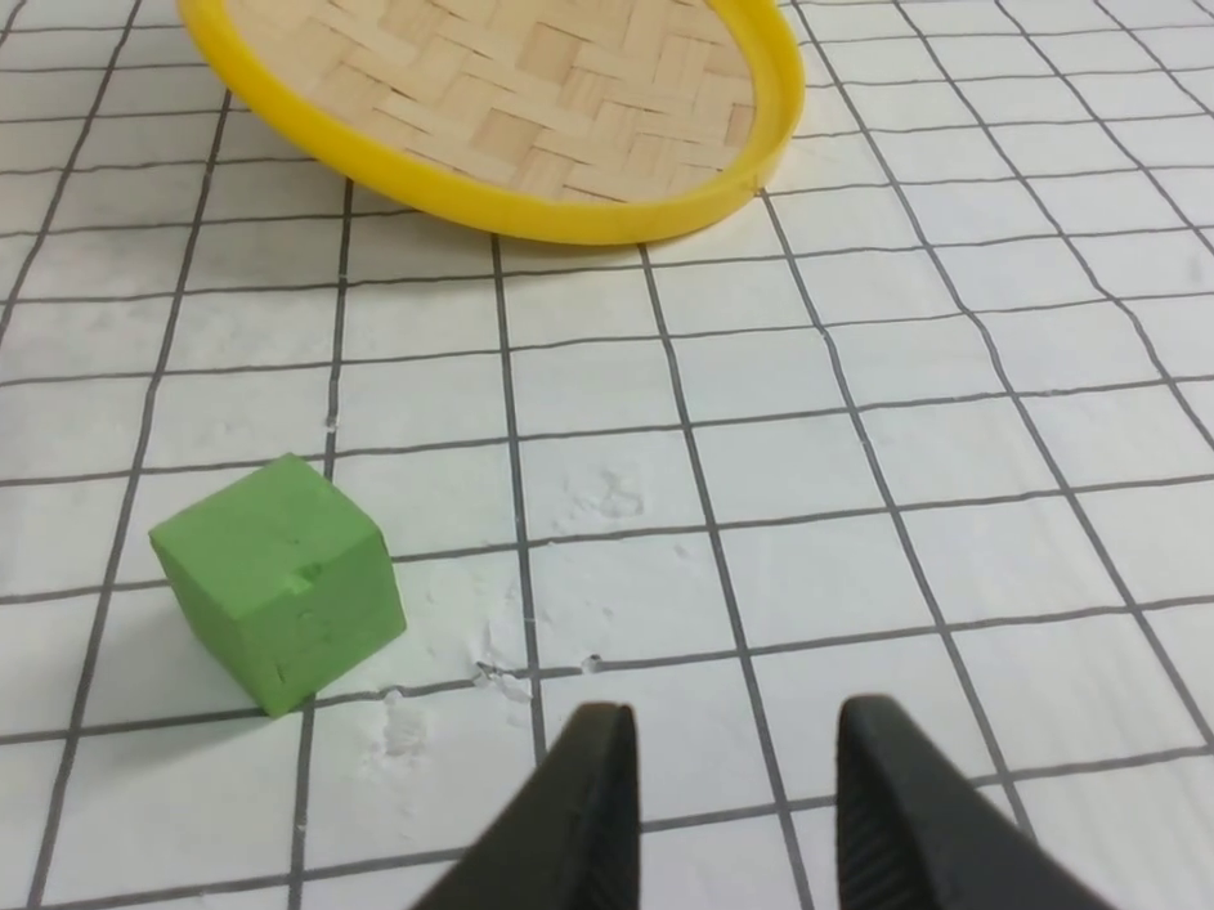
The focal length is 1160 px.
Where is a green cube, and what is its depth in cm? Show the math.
Location: (272, 551)
Endpoints: (225, 488), (346, 670)
Span in the image = sqrt((346 - 225)^2 + (670 - 488)^2) = 219 px
Physical span ≈ 4.7 cm
Depth = focal length * physical span / span in the image = 1160 * 4.7 / 219 = 24.9 cm
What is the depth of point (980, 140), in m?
0.442
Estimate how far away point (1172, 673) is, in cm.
26.5
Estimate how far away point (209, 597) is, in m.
0.230
